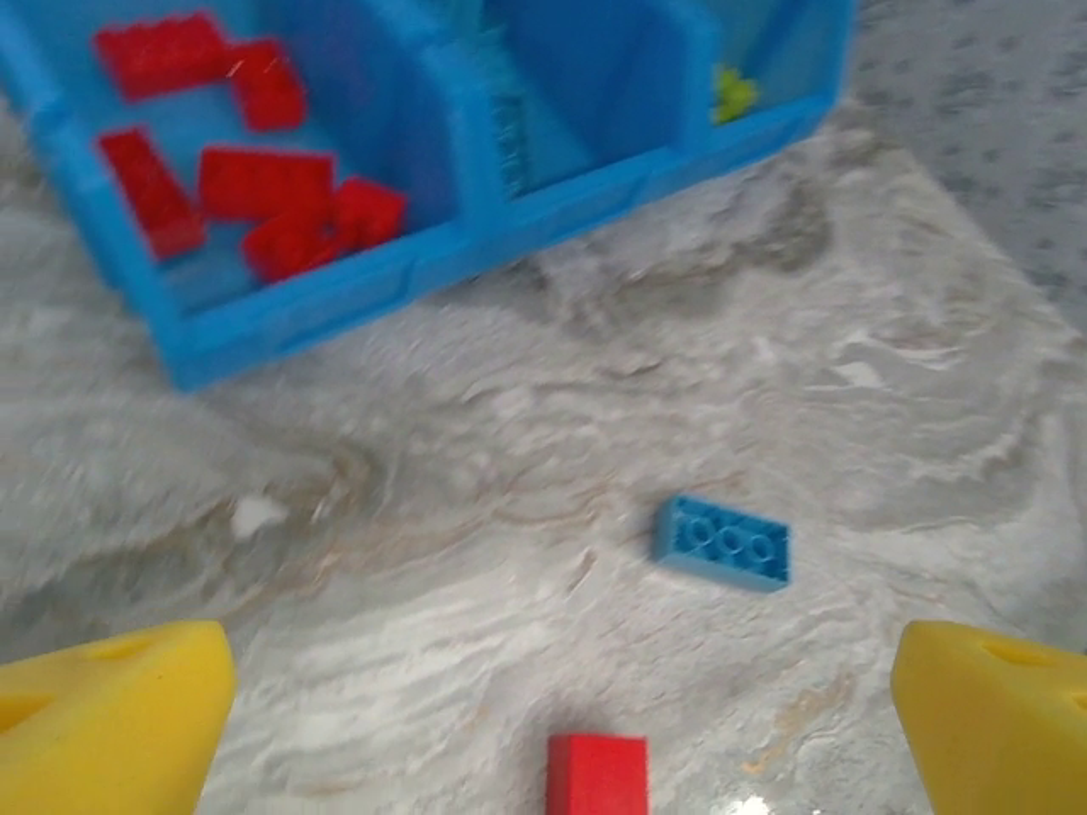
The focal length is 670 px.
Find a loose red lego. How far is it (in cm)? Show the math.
Pixel: (597, 773)
Edge pixels: (547, 774), (647, 774)
Span in pixels = 647 − 547 = 100 px
Real span ≈ 4.0 cm
Distance from the camera = focal length × real span / span in pixels = 670 × 4.0 / 100 = 26.8 cm
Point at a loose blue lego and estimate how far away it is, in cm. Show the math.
Pixel: (722, 542)
Edge pixels: (653, 525), (788, 561)
Span in pixels = √((788 − 653)² + (561 − 525)²) = 140 px
Real span ≈ 6.8 cm
Distance from the camera = focal length × real span / span in pixels = 670 × 6.8 / 140 = 32.5 cm
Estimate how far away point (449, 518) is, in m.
0.31
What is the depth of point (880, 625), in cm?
34.9
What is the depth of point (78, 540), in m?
0.26
